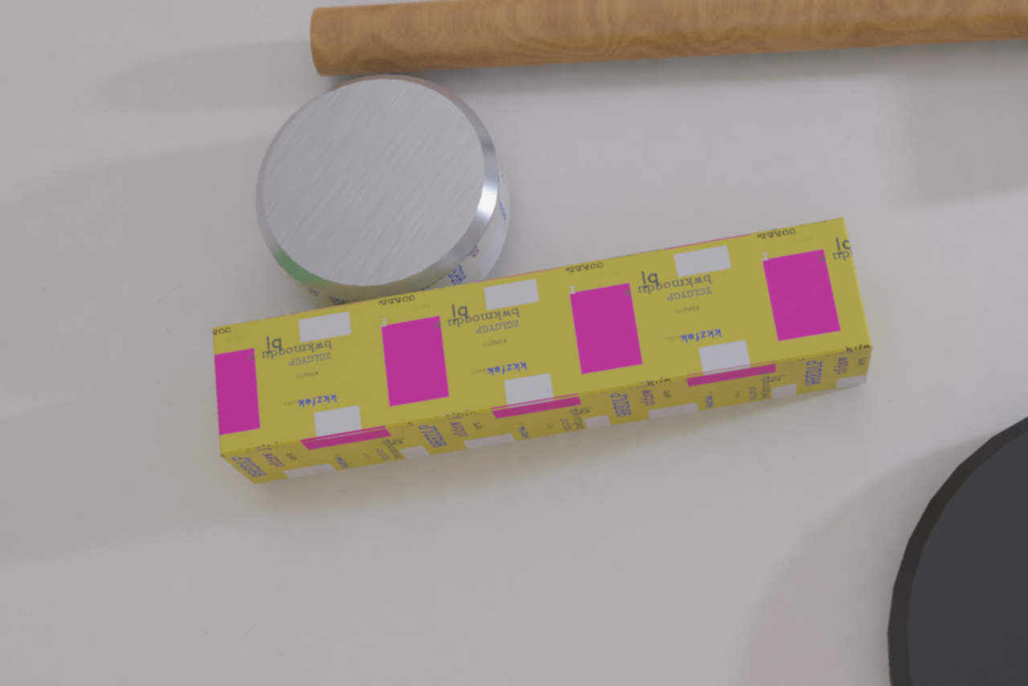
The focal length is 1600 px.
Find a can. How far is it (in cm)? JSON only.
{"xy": [382, 192], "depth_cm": 54.1}
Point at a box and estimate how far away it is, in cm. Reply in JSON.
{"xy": [542, 353], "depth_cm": 51.0}
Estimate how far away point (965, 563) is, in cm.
48.9
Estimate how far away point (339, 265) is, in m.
0.534
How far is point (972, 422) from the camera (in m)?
0.521
